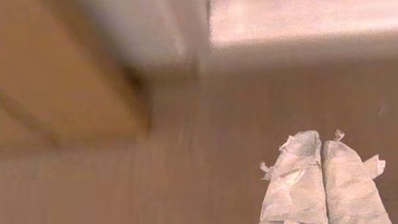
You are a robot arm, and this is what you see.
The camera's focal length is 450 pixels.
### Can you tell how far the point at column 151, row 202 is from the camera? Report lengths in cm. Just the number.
73.3

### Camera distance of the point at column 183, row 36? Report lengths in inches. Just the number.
28.9

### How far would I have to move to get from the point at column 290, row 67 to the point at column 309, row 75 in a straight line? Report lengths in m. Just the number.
0.037

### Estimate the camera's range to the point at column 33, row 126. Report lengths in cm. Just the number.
72.7

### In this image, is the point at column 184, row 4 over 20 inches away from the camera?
Yes

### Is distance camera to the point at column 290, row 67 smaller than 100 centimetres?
Yes

